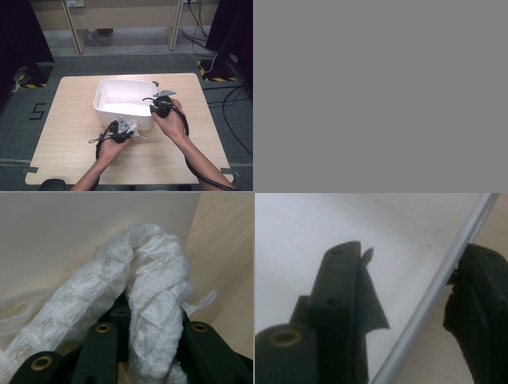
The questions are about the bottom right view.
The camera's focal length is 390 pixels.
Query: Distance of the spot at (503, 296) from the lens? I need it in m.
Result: Approx. 0.078 m
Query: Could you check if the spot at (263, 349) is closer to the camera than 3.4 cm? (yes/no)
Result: No
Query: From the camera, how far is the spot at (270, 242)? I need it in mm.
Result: Approx. 250 mm
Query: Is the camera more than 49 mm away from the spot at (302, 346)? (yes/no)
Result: Yes
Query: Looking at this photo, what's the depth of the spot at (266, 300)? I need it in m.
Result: Approx. 0.233 m
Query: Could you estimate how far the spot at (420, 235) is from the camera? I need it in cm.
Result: Approx. 25.9 cm
